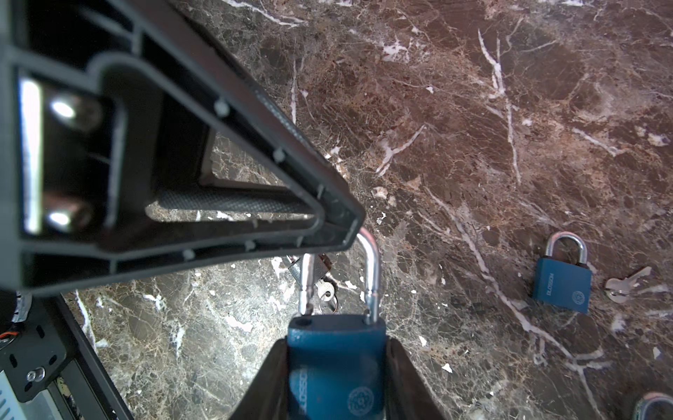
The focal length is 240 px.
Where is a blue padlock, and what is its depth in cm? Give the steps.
Position in the image: (335, 344)
Endpoints: (289, 323), (385, 323)
Size in the image = 385 − 289 = 96 px
Real size ≈ 3.5 cm
Distance from the camera = focal length × real size ÷ size in the image = 240 × 3.5 ÷ 96 = 8.8 cm
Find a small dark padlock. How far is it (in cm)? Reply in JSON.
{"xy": [562, 287], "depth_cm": 19.6}
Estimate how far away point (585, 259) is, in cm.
20.2
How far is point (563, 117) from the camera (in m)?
0.234
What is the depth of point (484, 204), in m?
0.230
